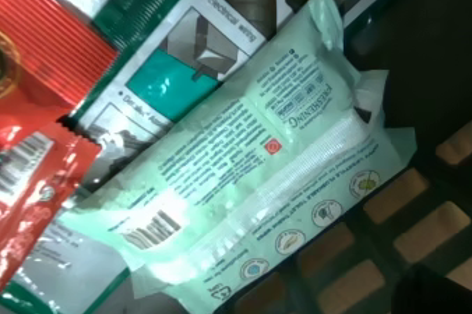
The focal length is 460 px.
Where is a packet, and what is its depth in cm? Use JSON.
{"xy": [274, 157], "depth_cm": 17.0}
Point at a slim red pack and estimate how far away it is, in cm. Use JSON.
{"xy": [35, 180], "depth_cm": 18.0}
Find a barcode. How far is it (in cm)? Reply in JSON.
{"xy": [147, 236], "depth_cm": 18.1}
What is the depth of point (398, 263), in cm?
16.4
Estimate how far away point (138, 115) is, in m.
0.177
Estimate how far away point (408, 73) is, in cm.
18.2
